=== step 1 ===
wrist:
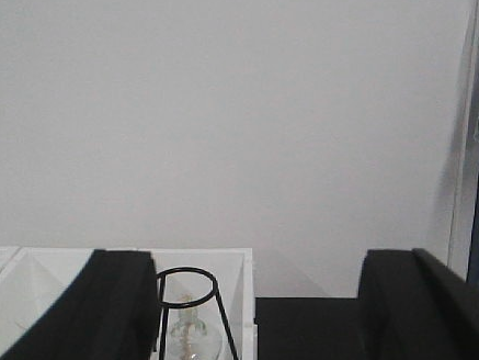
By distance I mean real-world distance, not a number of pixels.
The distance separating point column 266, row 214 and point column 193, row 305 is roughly 9.3 inches.
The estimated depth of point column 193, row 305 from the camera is 23.4 inches.
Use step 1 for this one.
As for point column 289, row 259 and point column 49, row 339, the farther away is point column 289, row 259.
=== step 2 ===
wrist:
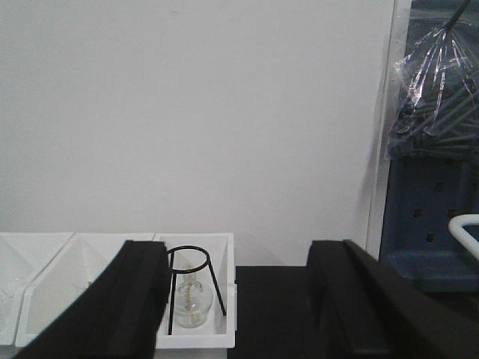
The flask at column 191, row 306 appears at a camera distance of 24.5 inches.
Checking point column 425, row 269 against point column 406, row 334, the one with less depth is point column 406, row 334.
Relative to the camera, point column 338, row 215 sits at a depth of 31.3 inches.
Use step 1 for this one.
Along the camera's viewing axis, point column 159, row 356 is 23.5 inches out.
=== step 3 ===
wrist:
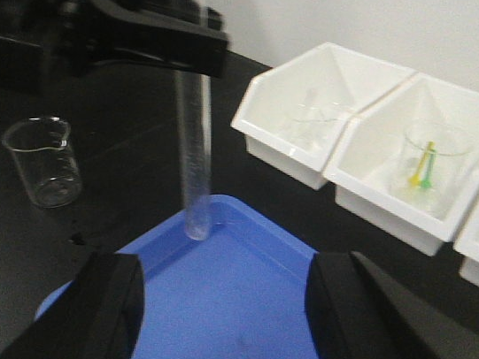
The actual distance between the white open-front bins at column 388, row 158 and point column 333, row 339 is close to 23.7 inches.
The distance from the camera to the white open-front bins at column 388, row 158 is 25.9 inches.
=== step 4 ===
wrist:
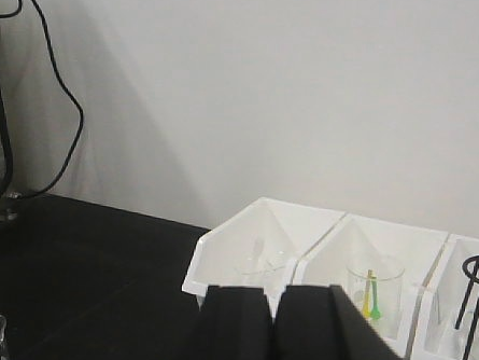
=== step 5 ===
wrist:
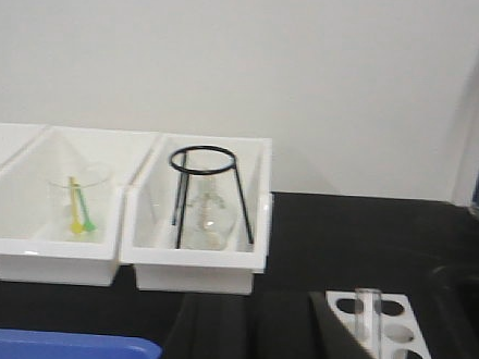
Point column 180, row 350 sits 3.7 inches from the camera.
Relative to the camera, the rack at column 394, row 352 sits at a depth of 15.9 inches.
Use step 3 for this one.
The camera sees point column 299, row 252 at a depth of 19.0 inches.
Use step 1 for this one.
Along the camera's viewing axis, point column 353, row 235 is 31.6 inches out.
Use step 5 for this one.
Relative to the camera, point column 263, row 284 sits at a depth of 24.6 inches.
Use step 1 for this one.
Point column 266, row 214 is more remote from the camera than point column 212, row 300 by 6.2 inches.
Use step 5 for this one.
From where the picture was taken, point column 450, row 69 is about 29.5 inches away.
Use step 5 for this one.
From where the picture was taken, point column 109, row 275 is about 24.0 inches away.
